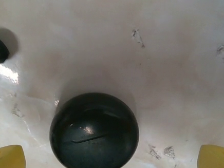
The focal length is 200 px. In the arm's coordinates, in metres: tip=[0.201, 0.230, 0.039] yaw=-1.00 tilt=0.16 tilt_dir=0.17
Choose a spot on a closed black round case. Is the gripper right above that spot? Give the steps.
Closed black round case: at (94, 133)
Spot straight below the gripper: (109, 135)
Offset right in the image: about -0.008 m
Offset up in the image: about 0.002 m
Image right, in the arm's axes = (cos(yaw), sin(yaw)) = (cos(-1.00), sin(-1.00)) = (0.540, -0.841)
Image up, in the arm's axes = (-sin(yaw), cos(yaw)) = (0.841, 0.540)
Move = offset right * image right + offset up * image up = -0.008 * (0.540, -0.841) + 0.002 * (0.841, 0.540) = (-0.003, 0.008) m
Target = tip + move = (0.201, 0.230) + (-0.003, 0.008) = (0.198, 0.238) m
Length of the move = sqrt((-0.003)^2 + 0.008^2) = 0.009 m
Lined up (within 0.02 m)? 0.009 < 0.02, so yes
